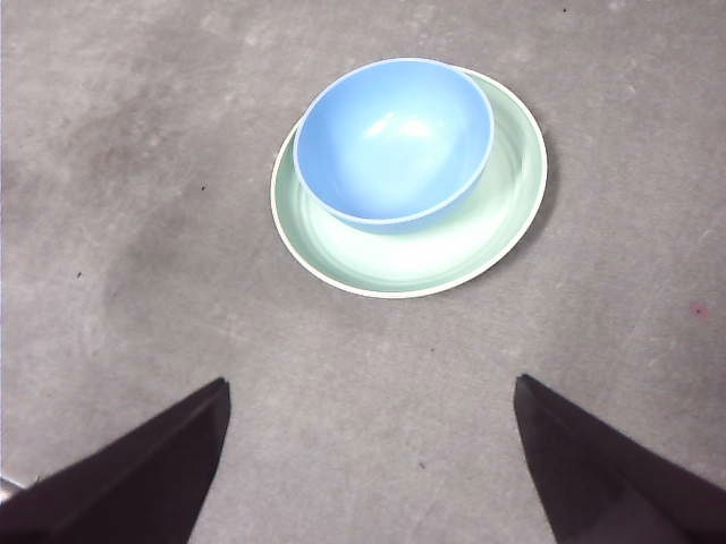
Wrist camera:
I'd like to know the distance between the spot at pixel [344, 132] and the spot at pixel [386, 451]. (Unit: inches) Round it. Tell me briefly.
~9 inches

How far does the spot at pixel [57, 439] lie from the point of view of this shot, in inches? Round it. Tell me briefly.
It's 14 inches away.

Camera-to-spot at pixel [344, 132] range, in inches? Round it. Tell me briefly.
The spot at pixel [344, 132] sits about 16 inches away.

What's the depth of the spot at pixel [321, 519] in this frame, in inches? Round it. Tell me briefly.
It's 12 inches away.

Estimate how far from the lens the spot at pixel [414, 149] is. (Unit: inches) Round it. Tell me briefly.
The depth is 16 inches.

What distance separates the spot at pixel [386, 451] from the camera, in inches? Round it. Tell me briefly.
The depth is 12 inches.

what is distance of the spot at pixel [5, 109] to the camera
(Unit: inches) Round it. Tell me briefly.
The camera is 21 inches from the spot at pixel [5, 109].

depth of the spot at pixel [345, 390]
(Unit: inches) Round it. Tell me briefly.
The spot at pixel [345, 390] sits about 13 inches away.

